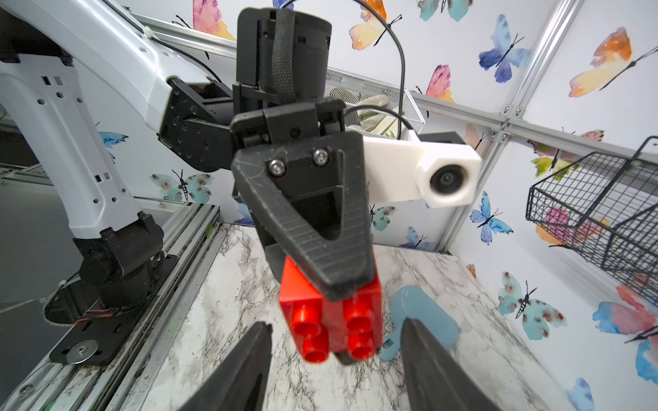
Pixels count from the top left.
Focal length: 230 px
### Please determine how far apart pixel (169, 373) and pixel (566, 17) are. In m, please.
0.970 m

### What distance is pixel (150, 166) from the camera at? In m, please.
0.596 m

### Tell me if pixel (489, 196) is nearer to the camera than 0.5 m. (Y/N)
N

